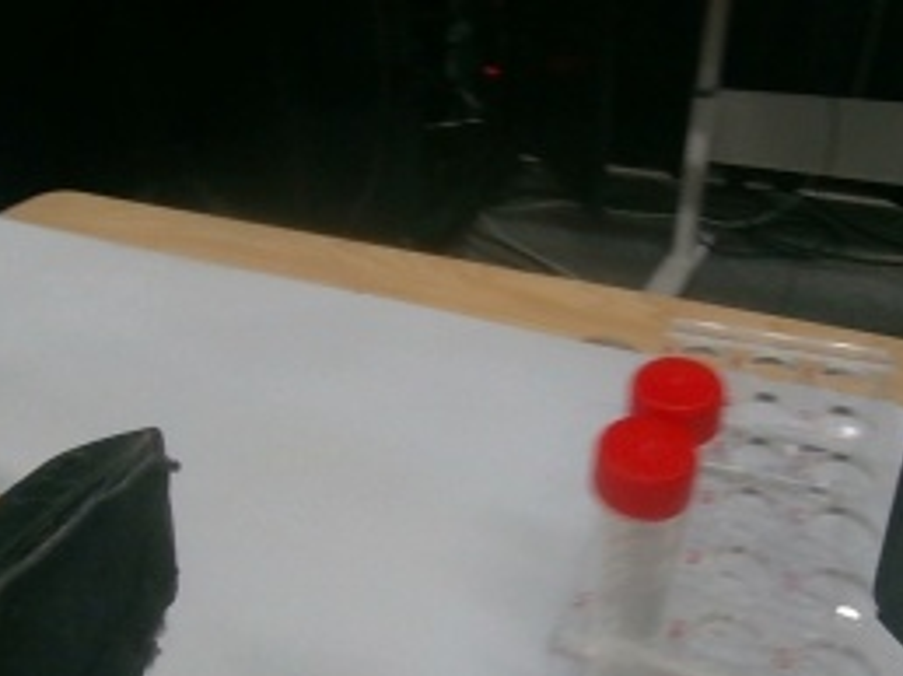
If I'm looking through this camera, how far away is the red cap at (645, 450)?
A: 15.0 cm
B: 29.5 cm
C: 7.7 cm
A: 15.0 cm
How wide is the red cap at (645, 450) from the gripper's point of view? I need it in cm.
1.9 cm
